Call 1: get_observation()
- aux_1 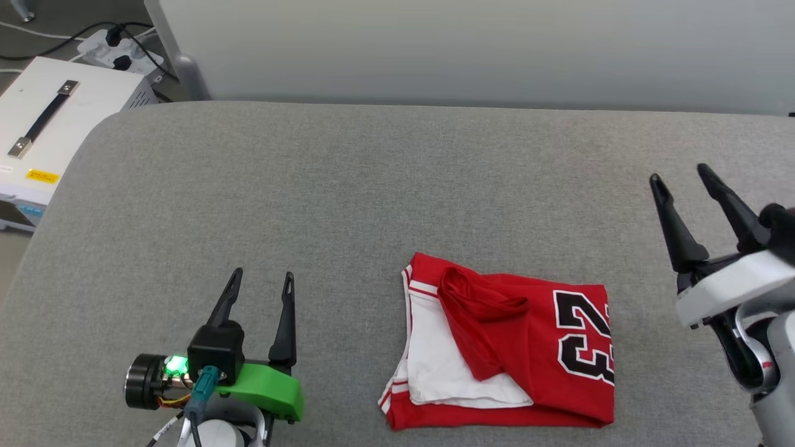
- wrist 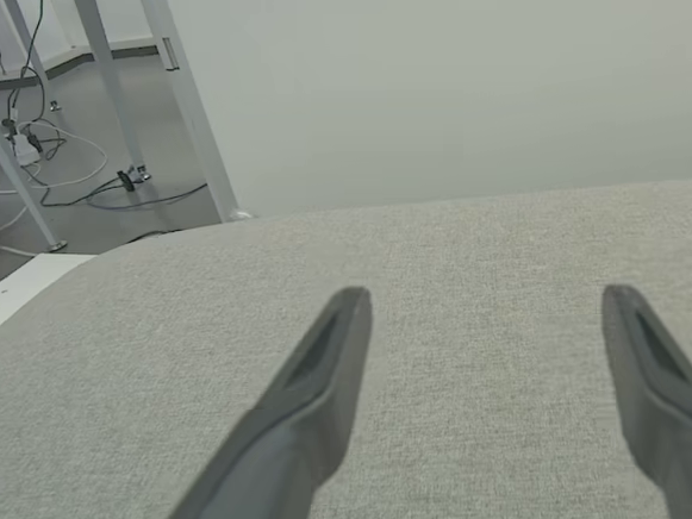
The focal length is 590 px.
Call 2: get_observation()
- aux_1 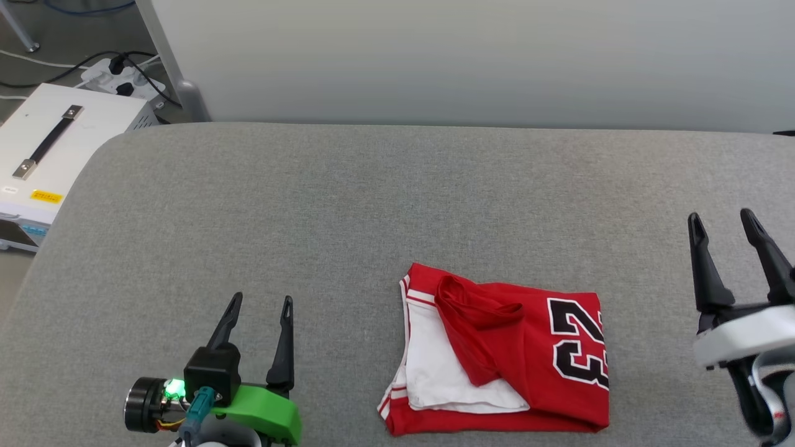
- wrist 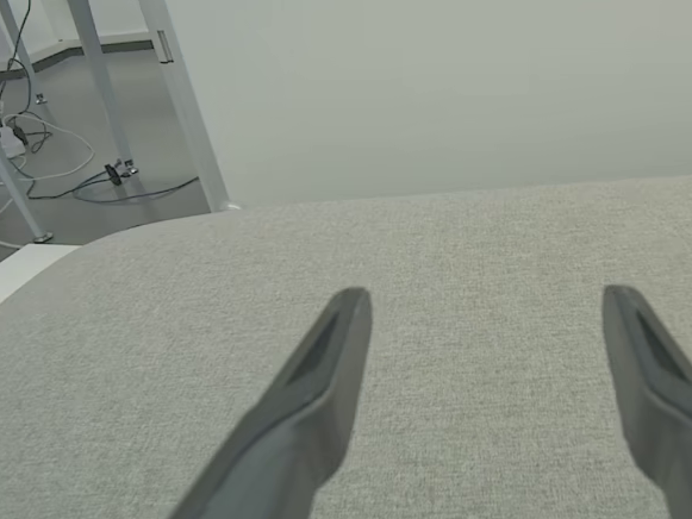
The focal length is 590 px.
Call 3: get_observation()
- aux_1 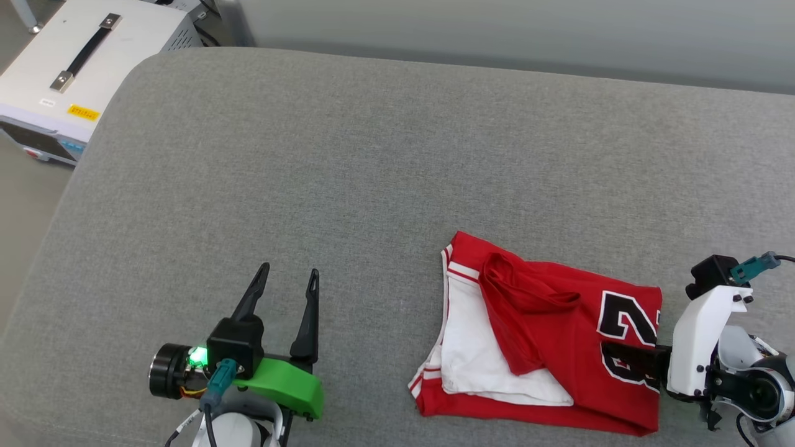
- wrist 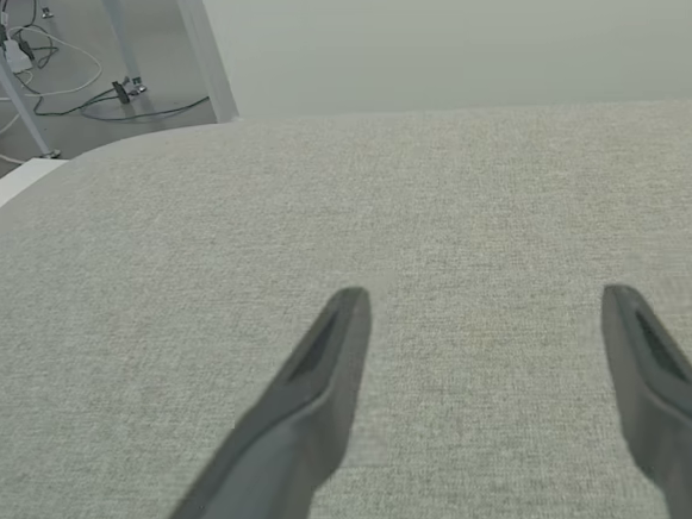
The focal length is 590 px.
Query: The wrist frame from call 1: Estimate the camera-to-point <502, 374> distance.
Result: 26.1 cm
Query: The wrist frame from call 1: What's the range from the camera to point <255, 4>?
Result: 62.7 cm
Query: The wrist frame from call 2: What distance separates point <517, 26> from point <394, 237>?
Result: 33.0 cm
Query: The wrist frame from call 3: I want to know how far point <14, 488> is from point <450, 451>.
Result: 15.4 cm
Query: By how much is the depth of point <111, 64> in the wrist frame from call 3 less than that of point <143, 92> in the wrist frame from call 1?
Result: 61.5 cm
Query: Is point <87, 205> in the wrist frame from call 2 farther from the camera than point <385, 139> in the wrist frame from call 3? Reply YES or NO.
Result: YES
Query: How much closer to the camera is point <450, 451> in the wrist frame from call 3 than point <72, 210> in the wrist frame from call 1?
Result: 141.0 cm
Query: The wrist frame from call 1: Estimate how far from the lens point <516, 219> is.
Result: 38.6 cm
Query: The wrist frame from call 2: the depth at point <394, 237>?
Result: 39.5 cm
